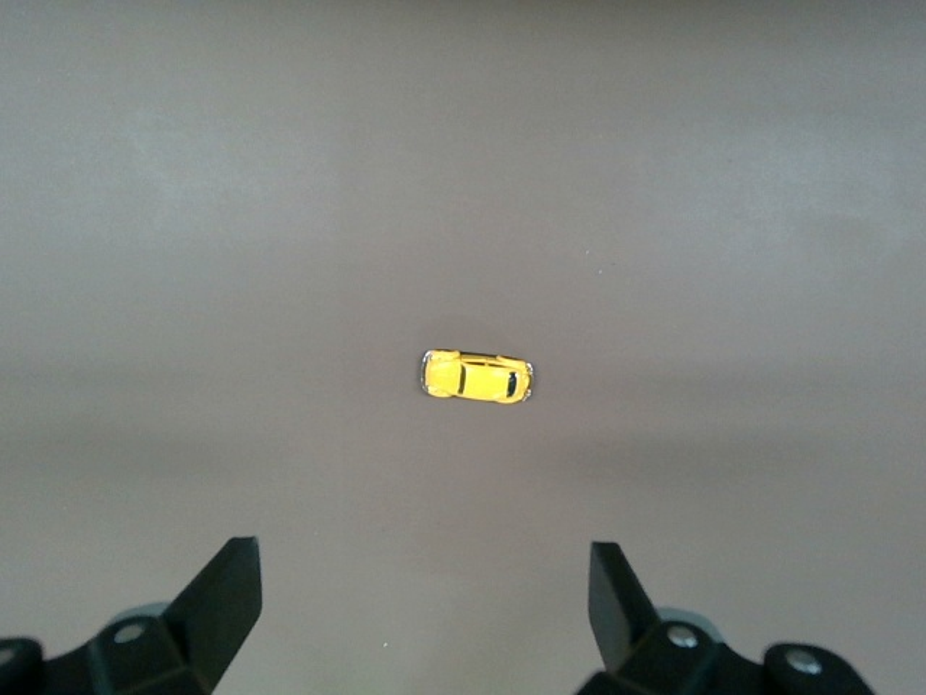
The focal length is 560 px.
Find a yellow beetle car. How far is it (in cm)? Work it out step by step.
Pixel: (452, 372)
Edges: (421, 371), (532, 382)
Apparent span = √((532 − 421)² + (382 − 371)²) = 112 px
Actual span ≈ 11.2 cm
Distance from the camera = focal length × actual span ÷ apparent span = 560 × 11.2 ÷ 112 = 56.0 cm
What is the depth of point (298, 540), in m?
0.62
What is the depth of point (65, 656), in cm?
10.4
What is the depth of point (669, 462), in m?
0.60
